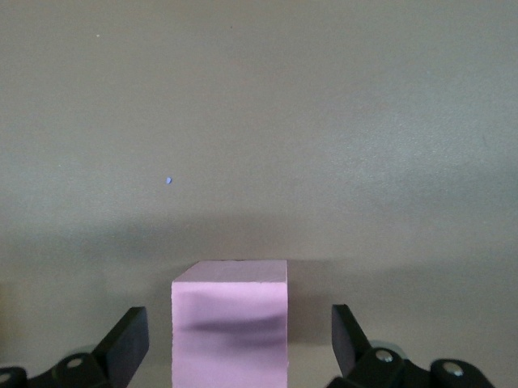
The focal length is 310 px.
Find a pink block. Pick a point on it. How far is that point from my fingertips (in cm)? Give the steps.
Where the fingertips would meet: at (240, 309), depth: about 16.4 cm
Pink block: at (229, 303), depth: about 16.7 cm
Forward = object depth - fingertip depth = 16.7 - 16.4 = 0.3 cm
Right of the fingertips: about -0.6 cm
Down from the fingertips: about -0.2 cm
Total distance = sqrt(forward^2 + right^2 + down^2) = sqrt(0.3^2 + (-0.6)^2 + (-0.2)^2) = 0.7 cm
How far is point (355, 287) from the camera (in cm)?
22.1
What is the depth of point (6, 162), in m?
0.241
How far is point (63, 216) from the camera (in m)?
0.237
